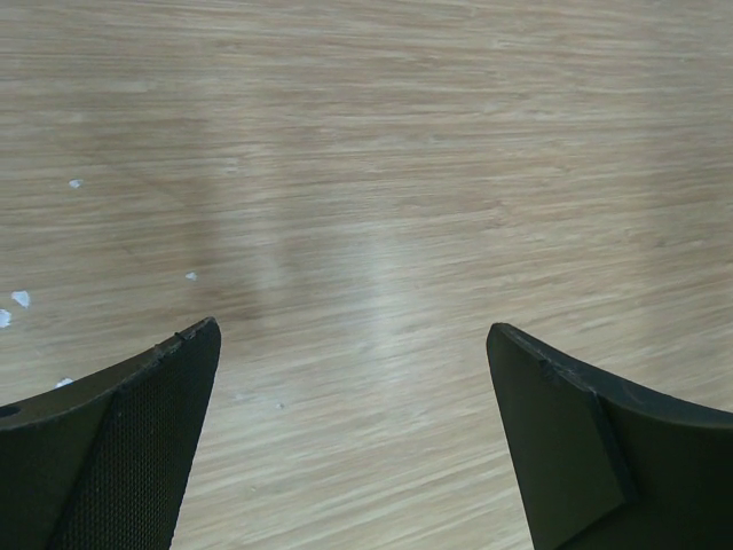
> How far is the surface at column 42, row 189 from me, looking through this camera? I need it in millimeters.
181 millimeters
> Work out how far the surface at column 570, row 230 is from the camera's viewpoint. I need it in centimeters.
28.4 centimeters
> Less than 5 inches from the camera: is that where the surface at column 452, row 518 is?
nope
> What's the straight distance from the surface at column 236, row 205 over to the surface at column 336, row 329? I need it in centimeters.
7.8 centimeters
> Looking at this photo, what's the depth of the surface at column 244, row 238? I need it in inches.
8.3 inches
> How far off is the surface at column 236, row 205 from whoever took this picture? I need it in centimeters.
20.9 centimeters
